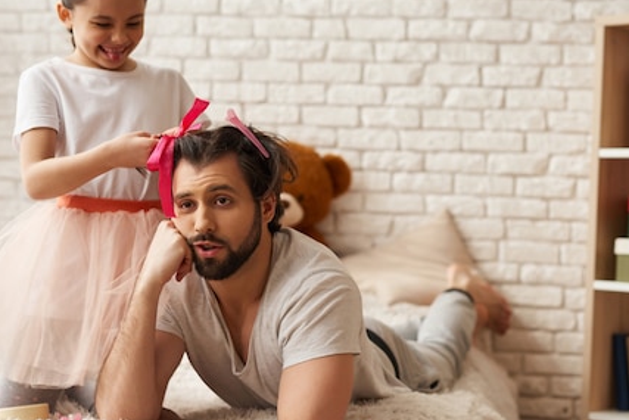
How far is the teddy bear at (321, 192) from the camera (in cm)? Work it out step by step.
Opposite edges: (314, 148), (314, 239)
Physical span ≈ 29.8 cm
Span in pixels = 239 - 148 = 91 px
Focal length ≈ 1050 px
Depth = focal length × physical span / span in pixels = 1050 × 29.8 / 91 = 343.8 cm
